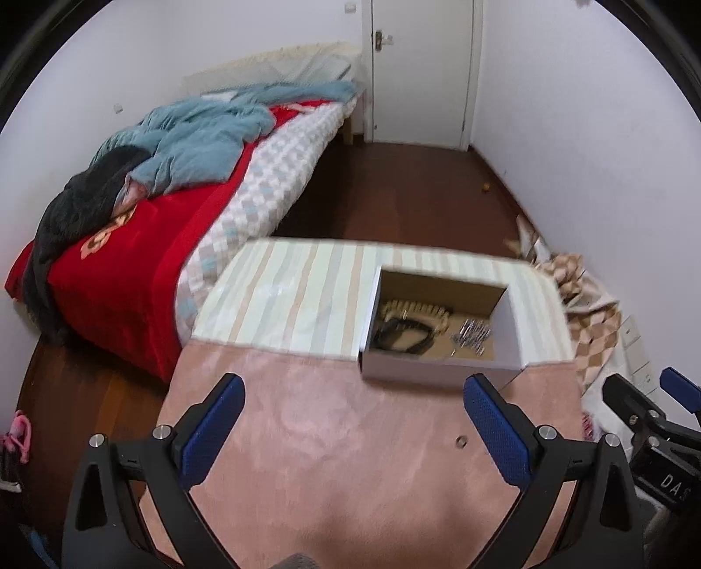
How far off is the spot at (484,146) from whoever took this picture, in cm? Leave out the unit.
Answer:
168.7
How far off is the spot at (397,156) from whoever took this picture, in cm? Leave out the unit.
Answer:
184.7
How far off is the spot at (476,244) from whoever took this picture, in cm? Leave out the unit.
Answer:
116.7
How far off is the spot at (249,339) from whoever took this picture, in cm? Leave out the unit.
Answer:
34.6
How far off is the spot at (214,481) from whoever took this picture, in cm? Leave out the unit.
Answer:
22.2
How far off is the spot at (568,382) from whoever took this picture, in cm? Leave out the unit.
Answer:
28.2
